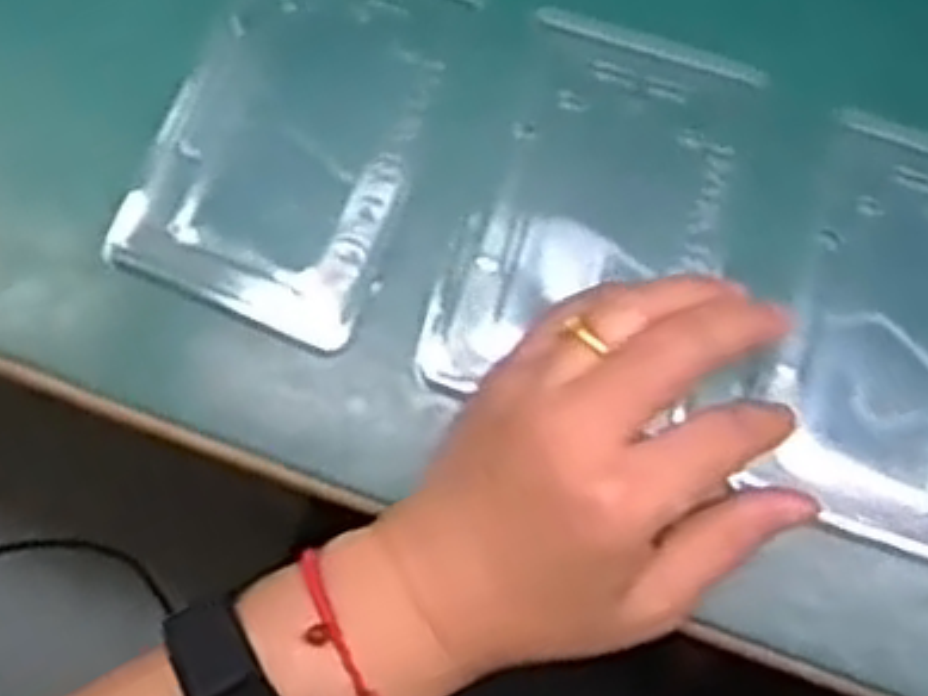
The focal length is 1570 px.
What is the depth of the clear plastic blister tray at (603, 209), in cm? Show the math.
Endpoints: (599, 21), (460, 394)
Actual size ≈ 13.0 cm
Size in pixels = √((599 − 460)² + (394 − 21)²) = 398 px
Depth = focal length × actual size ÷ size in pixels = 1570 × 13.0 ÷ 398 = 51.3 cm
